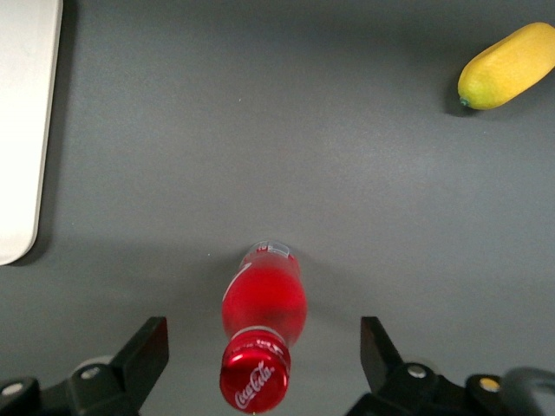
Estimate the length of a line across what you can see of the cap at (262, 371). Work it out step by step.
Physical span ≈ 2.6 cm
Endpoints: (221, 367), (288, 374)
Apparent span = √((288 - 221)² + (374 - 367)²) = 67 px
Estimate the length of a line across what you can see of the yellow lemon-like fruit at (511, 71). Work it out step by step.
Physical span ≈ 4.5 cm
Endpoints: (495, 44), (523, 90)
Apparent span = √((523 - 495)² + (90 - 44)²) = 54 px
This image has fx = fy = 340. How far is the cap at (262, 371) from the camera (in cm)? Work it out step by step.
Depth = focal length × physical span / apparent span = 340 × 2.6 / 67 = 13.2 cm
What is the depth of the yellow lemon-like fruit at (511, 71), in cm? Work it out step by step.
Depth = focal length × physical span / apparent span = 340 × 4.5 / 54 = 28.3 cm
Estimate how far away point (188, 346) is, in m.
0.31
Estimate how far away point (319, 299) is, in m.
0.31
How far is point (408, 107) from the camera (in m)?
0.31
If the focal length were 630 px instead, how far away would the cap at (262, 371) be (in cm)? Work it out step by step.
Depth = focal length × physical span / apparent span = 630 × 2.6 / 67 = 24.4 cm
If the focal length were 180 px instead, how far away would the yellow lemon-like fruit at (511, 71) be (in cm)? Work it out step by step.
Depth = focal length × physical span / apparent span = 180 × 4.5 / 54 = 15.0 cm
